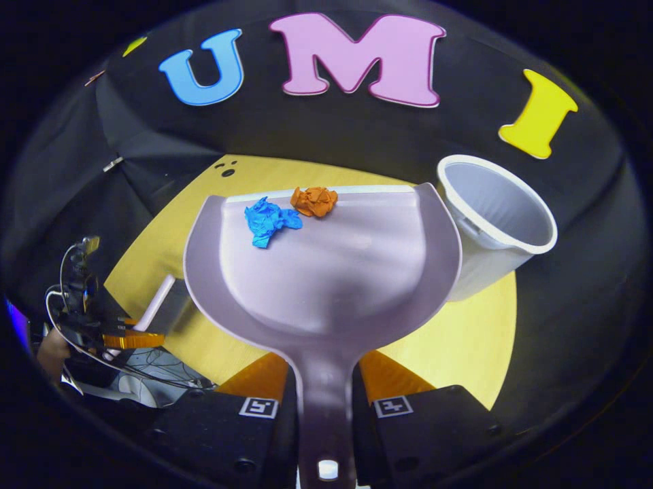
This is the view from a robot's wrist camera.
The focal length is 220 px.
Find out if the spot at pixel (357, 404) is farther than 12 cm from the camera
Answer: No
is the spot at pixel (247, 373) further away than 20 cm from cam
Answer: No
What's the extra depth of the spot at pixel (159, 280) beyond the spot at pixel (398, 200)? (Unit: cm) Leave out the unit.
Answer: 11.6
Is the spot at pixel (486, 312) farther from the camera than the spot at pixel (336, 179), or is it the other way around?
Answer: spot at pixel (336, 179)
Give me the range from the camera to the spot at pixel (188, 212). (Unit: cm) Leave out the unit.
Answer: 39.5
